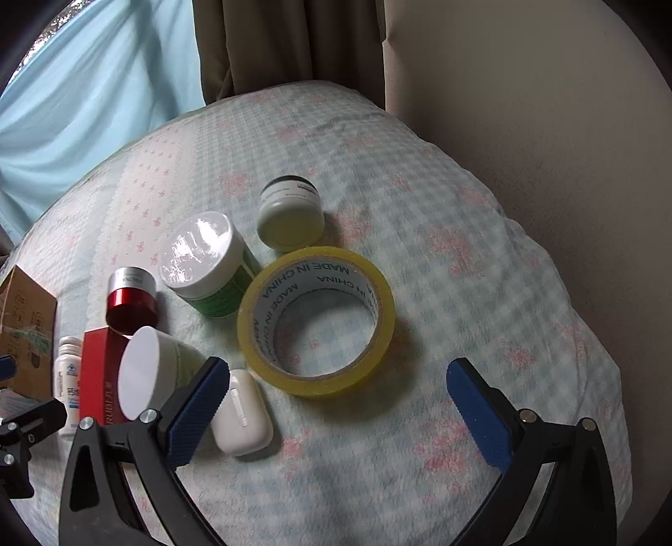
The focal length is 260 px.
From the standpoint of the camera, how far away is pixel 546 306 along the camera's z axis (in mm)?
173

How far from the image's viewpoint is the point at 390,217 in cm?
22.3

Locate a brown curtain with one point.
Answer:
(286, 42)

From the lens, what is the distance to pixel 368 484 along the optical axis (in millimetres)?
123

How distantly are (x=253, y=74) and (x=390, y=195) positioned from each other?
1.840 ft

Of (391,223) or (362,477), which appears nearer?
(362,477)

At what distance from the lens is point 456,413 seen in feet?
0.461

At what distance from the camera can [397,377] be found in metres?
0.157

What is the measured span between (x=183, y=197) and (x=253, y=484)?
31.2 centimetres

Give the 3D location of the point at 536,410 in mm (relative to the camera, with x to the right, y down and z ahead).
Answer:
(148, 91, 131)

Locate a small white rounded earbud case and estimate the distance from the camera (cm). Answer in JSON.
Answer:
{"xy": [242, 418], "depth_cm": 13.7}

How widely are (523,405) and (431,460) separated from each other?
8.0 cm

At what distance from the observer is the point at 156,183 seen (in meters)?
0.293

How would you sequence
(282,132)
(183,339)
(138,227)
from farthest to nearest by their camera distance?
(282,132), (138,227), (183,339)

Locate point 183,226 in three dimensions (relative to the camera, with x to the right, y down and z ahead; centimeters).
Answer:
(-11.8, -4.7, 17.0)

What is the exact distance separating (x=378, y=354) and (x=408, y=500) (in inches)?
3.96

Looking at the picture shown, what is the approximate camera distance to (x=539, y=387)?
0.140 m

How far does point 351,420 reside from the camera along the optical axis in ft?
0.477

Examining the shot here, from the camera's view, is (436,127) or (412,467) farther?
(436,127)
